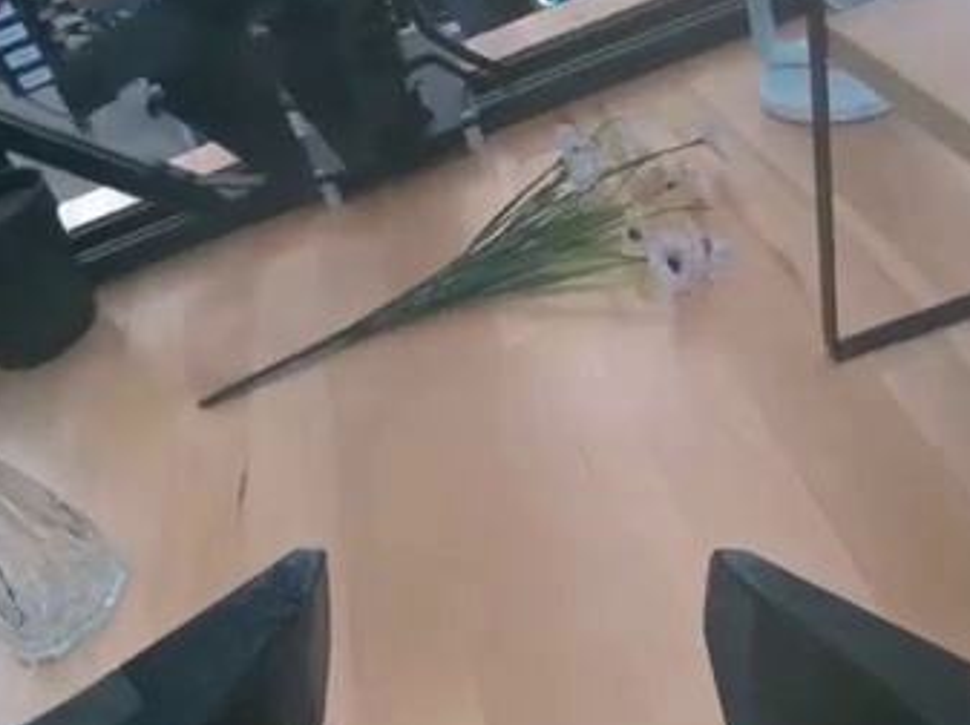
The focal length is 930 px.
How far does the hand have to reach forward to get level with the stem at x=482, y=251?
About 44.1 cm.

